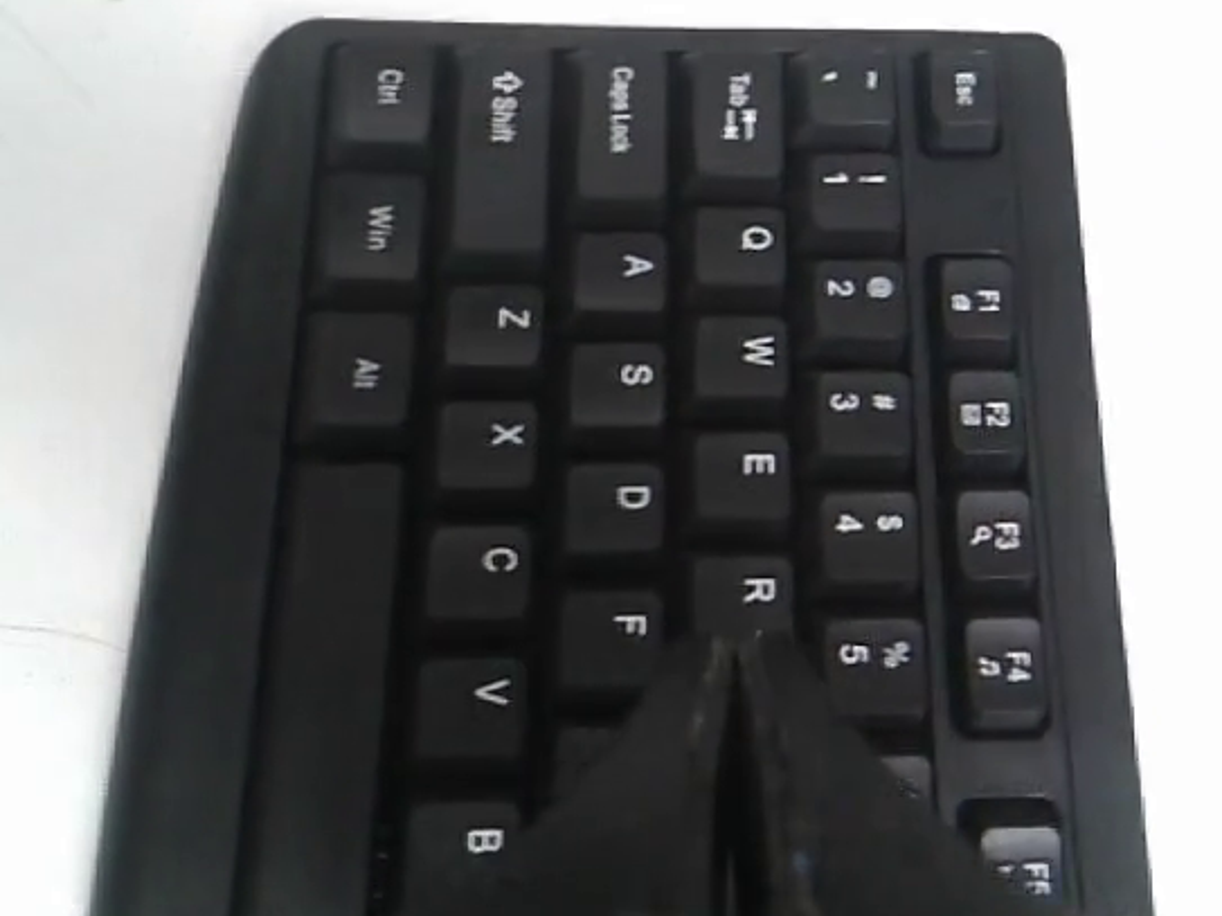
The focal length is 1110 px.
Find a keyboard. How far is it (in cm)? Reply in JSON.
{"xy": [518, 169], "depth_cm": 17.3}
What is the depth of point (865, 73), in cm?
18.2
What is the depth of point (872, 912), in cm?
6.4
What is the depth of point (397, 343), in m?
0.164
